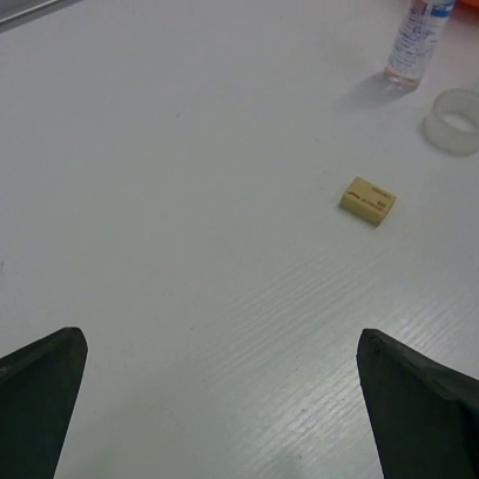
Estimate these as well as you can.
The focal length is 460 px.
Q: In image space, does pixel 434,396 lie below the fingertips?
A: Yes.
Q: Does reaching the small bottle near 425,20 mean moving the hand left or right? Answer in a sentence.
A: In the photo, the small bottle near 425,20 is found to the right of the gripper.
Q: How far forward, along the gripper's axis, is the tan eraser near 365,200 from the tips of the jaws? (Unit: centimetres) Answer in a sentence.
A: Along the tool axis, the tan eraser near 365,200 sits beyond the tool tip by 16.4 centimetres.
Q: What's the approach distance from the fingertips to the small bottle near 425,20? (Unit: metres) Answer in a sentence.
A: Looking down the gripper's axis, the fingertips are behind the small bottle near 425,20 by 0.275 metres.
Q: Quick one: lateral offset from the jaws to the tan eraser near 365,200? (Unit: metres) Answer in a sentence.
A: The left-right offset of the tan eraser near 365,200 with respect to the end effector is 0.094 metres to the right.
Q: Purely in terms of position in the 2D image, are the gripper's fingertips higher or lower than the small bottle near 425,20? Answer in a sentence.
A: The gripper's fingertips are lower in the 2D image.
